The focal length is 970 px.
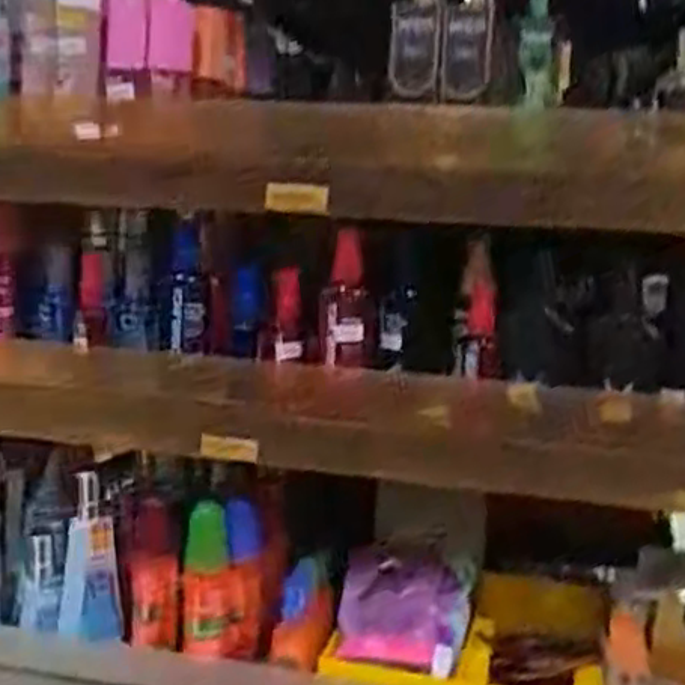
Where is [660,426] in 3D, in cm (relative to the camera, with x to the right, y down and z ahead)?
(23.8, 6.3, 72.9)

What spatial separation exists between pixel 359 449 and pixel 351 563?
0.486ft

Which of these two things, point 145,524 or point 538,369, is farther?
point 145,524

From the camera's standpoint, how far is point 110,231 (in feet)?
2.938

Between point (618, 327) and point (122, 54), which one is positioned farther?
point (122, 54)

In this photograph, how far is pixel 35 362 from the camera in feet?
2.771

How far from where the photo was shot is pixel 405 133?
74.1 centimetres

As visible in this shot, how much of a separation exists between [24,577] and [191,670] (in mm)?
179

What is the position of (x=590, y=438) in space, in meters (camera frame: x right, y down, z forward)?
(0.190, 0.074, 0.743)

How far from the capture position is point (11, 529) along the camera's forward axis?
3.007 ft

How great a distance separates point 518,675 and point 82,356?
1.533 ft

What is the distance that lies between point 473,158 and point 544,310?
12.7cm

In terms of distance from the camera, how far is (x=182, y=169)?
0.796 m

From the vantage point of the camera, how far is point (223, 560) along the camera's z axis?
0.842 meters

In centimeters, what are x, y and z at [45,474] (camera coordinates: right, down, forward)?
(-30.3, 13.5, 98.6)

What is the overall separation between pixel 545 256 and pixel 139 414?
14.43 inches

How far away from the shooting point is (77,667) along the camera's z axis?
862mm

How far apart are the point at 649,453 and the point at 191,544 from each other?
0.387 metres

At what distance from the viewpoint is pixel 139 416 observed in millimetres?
833

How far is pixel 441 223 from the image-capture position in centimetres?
74.7
